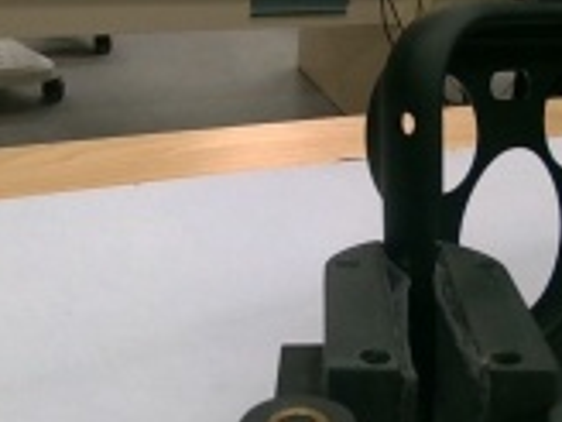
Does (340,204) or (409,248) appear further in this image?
(340,204)

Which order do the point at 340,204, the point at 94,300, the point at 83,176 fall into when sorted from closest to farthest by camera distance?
the point at 94,300, the point at 340,204, the point at 83,176

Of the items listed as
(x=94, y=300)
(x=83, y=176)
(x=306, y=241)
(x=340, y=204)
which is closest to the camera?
(x=94, y=300)

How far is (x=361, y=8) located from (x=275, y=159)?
3.883ft

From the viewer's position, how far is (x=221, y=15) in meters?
1.503

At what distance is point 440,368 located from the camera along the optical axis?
0.090 meters

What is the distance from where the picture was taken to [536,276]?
0.368 metres

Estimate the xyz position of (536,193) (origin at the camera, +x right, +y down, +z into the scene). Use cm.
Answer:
(15.3, -1.0, 43.7)

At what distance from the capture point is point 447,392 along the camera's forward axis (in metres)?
0.087

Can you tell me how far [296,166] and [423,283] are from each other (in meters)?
0.391

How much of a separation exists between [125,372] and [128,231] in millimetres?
98

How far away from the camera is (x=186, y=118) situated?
73.76 inches

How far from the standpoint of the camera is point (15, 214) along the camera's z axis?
0.378 meters

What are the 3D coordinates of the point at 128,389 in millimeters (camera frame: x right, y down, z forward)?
(-57, 68, 284)

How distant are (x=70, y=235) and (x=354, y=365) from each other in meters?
0.309

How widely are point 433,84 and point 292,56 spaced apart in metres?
2.234

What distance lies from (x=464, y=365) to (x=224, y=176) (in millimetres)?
353

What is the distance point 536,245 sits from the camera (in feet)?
1.276

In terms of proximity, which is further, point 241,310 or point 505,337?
point 241,310

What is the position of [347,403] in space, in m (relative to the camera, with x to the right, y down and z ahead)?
(0.007, 0.020, 0.077)

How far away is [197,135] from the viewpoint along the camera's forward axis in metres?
0.515

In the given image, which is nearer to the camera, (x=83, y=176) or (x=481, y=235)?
(x=481, y=235)

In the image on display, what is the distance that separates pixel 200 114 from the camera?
6.207ft
